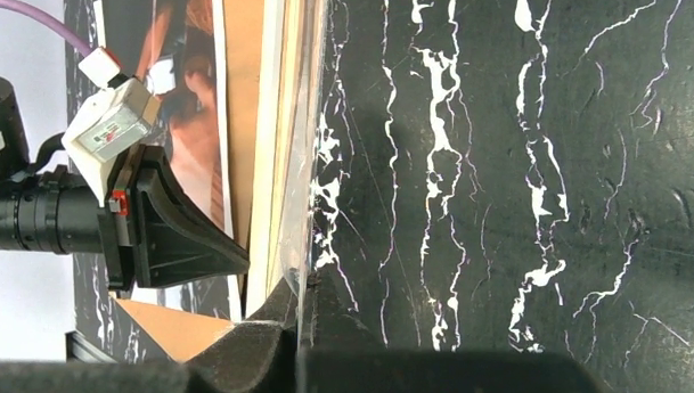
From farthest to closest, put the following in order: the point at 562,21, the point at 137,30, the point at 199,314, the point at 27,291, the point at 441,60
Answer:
the point at 27,291 > the point at 137,30 > the point at 199,314 > the point at 441,60 > the point at 562,21

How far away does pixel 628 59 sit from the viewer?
230 millimetres

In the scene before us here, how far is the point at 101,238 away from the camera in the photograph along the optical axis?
330mm

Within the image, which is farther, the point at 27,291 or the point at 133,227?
the point at 27,291

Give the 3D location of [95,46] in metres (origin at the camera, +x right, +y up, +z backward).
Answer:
(-0.352, 0.209, -0.685)

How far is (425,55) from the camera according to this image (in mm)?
306

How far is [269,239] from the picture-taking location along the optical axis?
0.401 metres

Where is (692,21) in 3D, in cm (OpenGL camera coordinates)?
(14.5, 7.3, -21.4)

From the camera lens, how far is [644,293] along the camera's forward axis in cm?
22.6

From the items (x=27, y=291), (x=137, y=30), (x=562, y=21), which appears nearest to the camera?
(x=562, y=21)

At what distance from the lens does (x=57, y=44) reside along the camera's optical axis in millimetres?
783

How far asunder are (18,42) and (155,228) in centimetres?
60.0

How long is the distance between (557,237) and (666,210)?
4.9 cm

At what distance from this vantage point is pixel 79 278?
2.528 ft

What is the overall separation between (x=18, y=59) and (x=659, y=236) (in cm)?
86.1

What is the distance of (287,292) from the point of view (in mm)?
117

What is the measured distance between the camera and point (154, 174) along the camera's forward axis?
0.337 m

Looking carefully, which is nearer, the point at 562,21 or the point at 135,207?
the point at 562,21

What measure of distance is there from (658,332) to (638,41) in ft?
0.429

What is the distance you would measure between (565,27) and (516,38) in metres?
0.025

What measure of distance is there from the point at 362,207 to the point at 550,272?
0.133 metres

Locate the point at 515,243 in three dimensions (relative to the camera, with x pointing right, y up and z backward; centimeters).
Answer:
(9.1, -2.5, -26.8)
